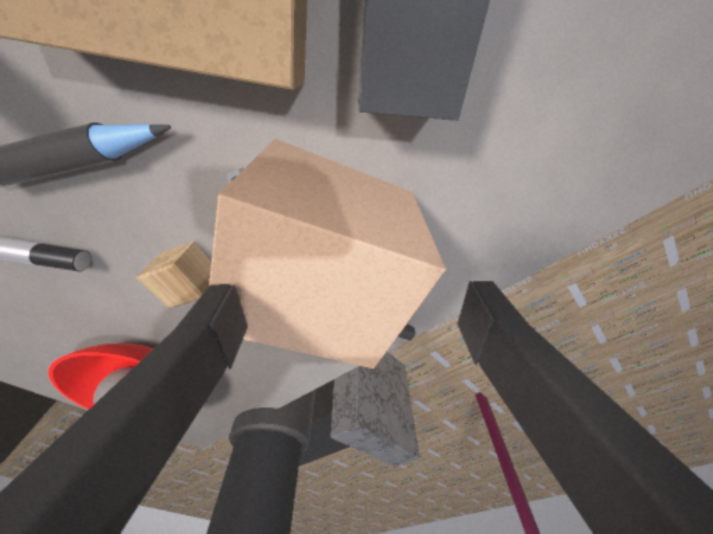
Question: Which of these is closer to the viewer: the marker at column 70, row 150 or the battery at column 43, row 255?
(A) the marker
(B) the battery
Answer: A

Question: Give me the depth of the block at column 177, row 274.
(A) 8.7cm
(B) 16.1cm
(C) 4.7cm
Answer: B

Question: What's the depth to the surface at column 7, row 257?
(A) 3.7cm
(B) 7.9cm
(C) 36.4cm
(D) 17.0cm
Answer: D

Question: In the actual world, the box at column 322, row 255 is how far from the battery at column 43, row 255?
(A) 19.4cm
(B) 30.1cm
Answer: A

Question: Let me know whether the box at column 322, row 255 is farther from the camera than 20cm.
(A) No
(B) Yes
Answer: A

